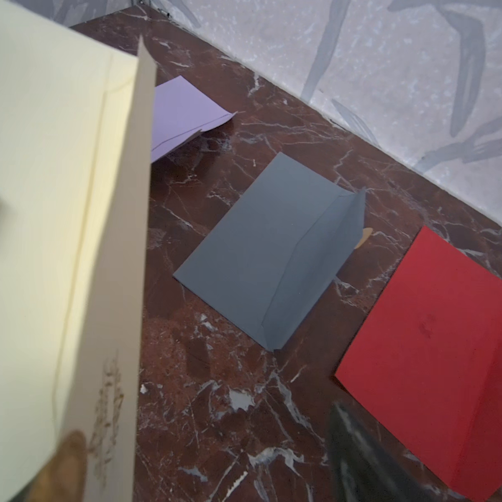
(1) Versus the red envelope at 457,364, is the purple envelope at 186,112 further right or further left in the image?
Solution: left
(2) Which vertical direction in the frame gets the purple envelope at 186,112 over to the red envelope at 457,364?
Solution: down
(3) If the gripper picked up the red envelope at 457,364, would it bring it closer to the camera or farther from the camera to place it at the purple envelope at 186,112?
Solution: farther
